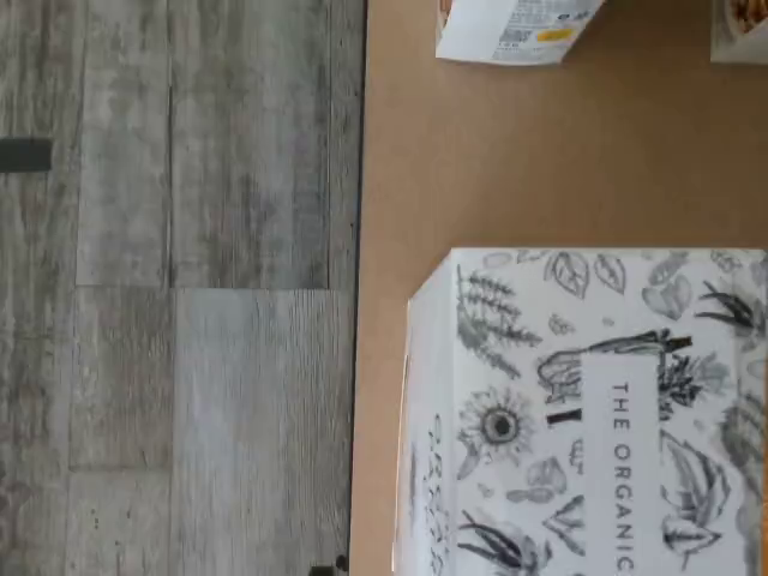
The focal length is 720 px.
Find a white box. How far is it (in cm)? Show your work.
Pixel: (513, 33)
Endpoints: (437, 32), (581, 32)
Apparent span = 581 - 437 = 144 px
True span ≈ 5.9 cm
Distance from the camera = focal length * true span / apparent span = 720 * 5.9 / 144 = 29.5 cm
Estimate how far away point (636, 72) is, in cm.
33.6
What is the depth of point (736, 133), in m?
0.34
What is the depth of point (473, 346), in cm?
14.2
